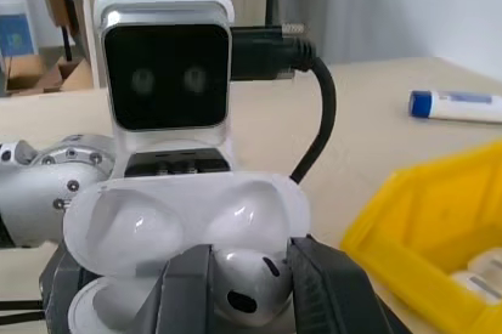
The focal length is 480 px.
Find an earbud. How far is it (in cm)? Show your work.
Pixel: (253, 281)
Edge pixels: (250, 326), (253, 250)
Apparent size = sqrt((253 - 250)^2 + (326 - 250)^2) = 76 px
Physical size: about 1.5 cm
Distance from the camera = focal length * physical size / apparent size = 480 * 1.5 / 76 = 9.5 cm
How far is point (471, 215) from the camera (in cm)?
37.9
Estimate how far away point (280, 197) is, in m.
0.106
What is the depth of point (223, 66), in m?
0.165
